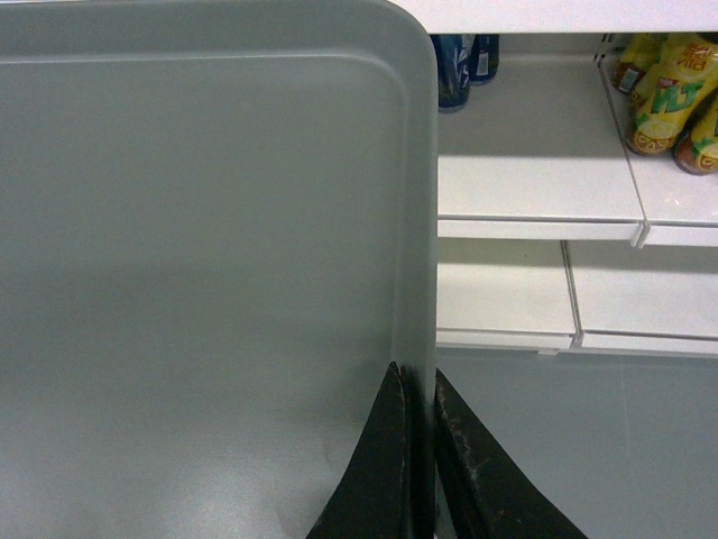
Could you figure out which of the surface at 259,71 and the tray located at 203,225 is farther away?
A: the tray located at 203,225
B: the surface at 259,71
B

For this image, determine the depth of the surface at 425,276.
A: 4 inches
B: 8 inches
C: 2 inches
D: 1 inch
A

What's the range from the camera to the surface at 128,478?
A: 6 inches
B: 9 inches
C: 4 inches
C

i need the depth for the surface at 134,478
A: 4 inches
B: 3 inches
A

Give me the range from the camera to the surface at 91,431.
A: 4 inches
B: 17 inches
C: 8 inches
A

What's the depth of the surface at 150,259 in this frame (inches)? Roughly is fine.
5 inches

